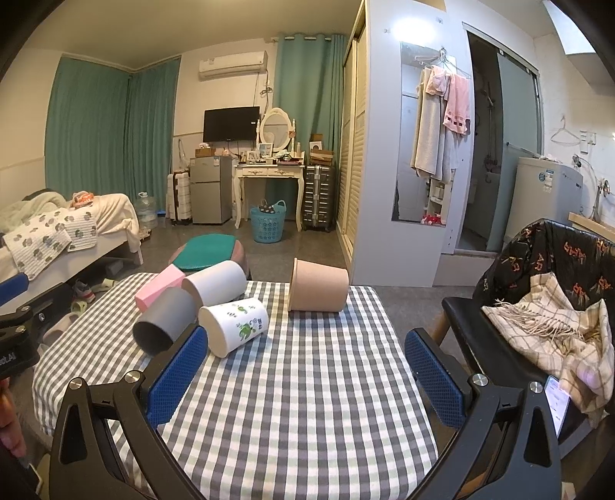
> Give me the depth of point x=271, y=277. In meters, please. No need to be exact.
1.59m.
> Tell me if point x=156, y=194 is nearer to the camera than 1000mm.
No.
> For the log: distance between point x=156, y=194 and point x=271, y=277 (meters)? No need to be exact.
2.62m.
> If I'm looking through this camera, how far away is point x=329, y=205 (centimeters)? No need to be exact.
245cm.
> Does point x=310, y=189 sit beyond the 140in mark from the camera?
No.
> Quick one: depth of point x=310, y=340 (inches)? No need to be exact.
13in.
